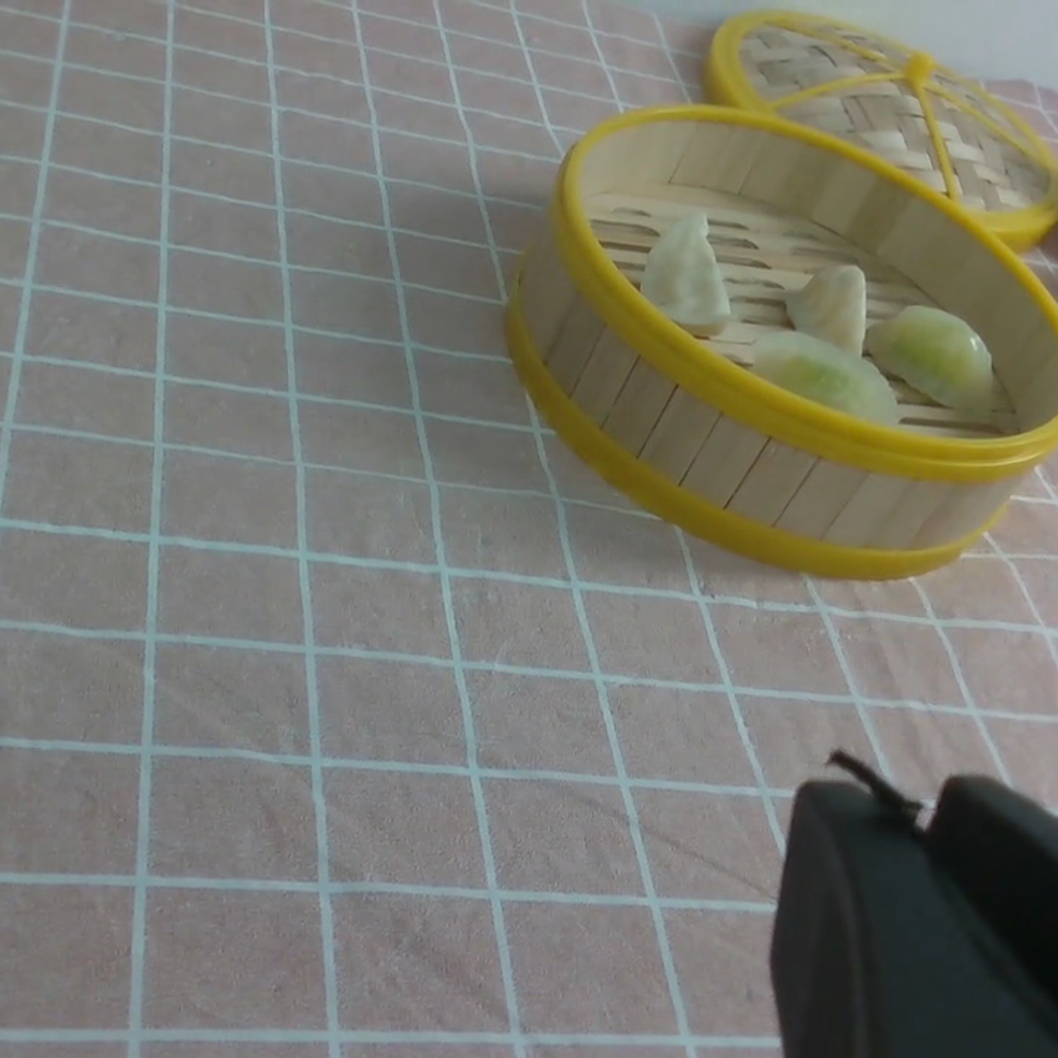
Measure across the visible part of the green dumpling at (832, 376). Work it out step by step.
True size ≈ 5.8 cm
Edge pixels: (755, 344), (897, 404)
Size in the image = sqrt((897 - 755)^2 + (404 - 344)^2) = 154 px
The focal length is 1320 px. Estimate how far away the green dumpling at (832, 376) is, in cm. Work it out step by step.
Depth = focal length * true size / size in the image = 1320 * 5.8 / 154 = 49.7 cm
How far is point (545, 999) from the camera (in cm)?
35.5
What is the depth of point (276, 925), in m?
0.35
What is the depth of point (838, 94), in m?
0.72
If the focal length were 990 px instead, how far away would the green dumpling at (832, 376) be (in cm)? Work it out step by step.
Depth = focal length * true size / size in the image = 990 * 5.8 / 154 = 37.3 cm
